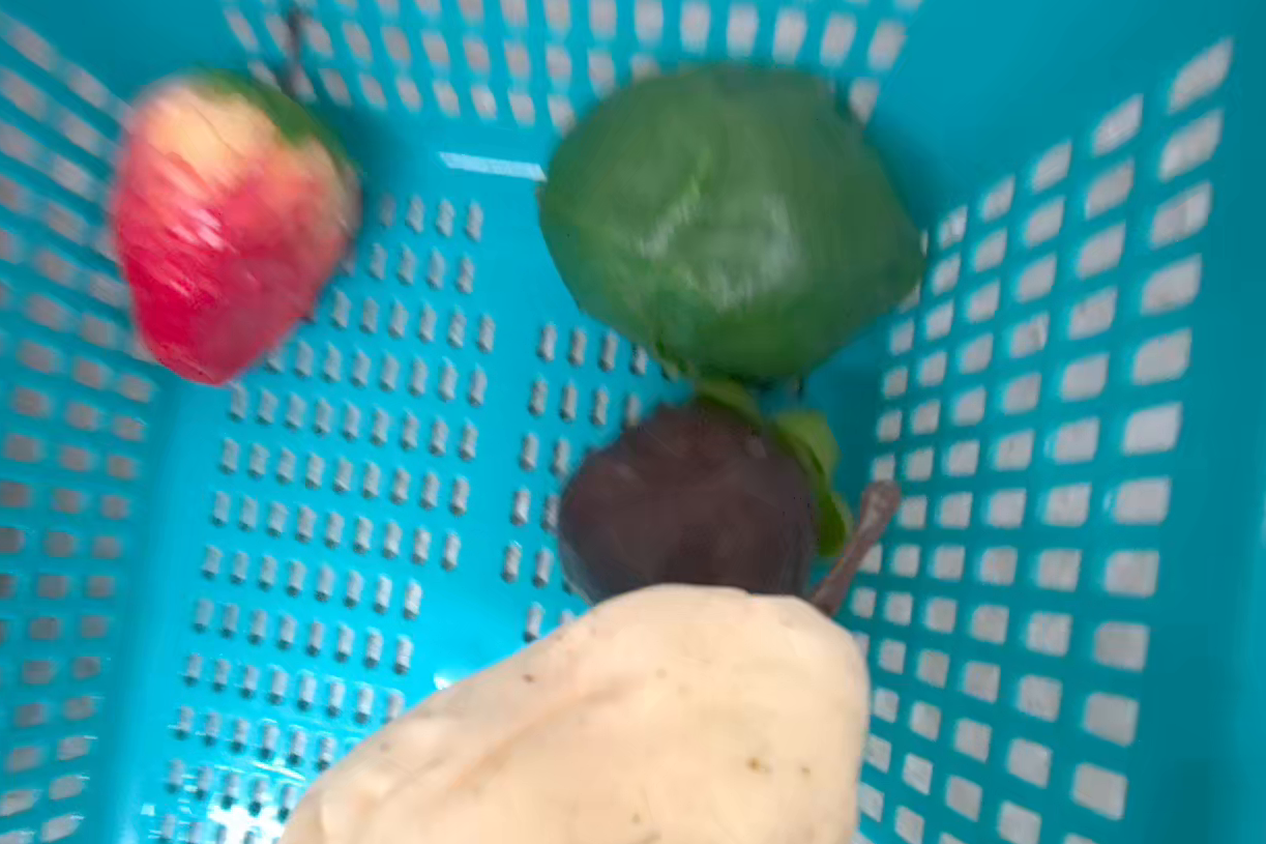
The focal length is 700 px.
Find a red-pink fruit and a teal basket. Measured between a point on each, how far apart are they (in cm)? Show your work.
Red-pink fruit: at (237, 182), depth ≈ 16.4 cm
Teal basket: at (9, 605), depth ≈ 17.7 cm
Gap in the image plane ≈ 11.3 cm
Depth gap = 17.7 - 16.4 = 1.3 cm
Total distance = sqrt(gap in the image plane^2 + depth gap^2) = sqrt(11.3^2 + 1.3^2) = 11.4 cm
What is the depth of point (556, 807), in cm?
7.0
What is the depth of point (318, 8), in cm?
17.4
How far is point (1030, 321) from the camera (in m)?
0.138
